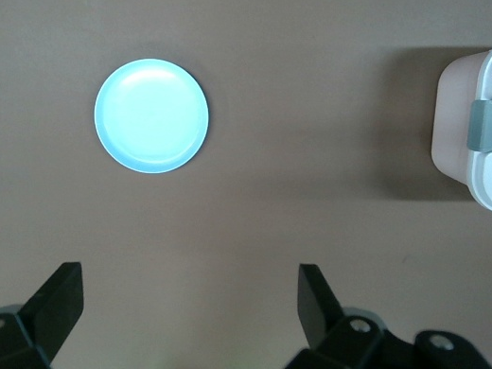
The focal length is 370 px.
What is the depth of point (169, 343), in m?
0.684
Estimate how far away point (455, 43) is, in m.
0.587
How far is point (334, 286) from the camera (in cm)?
66.0
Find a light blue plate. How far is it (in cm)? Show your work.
Pixel: (151, 106)
Edges: (110, 75), (191, 156)
Apparent span = sqrt((191 - 110)^2 + (156 - 75)^2) = 115 px
Actual span ≈ 18.5 cm
Depth = focal length * actual span / apparent span = 370 * 18.5 / 115 = 59.5 cm
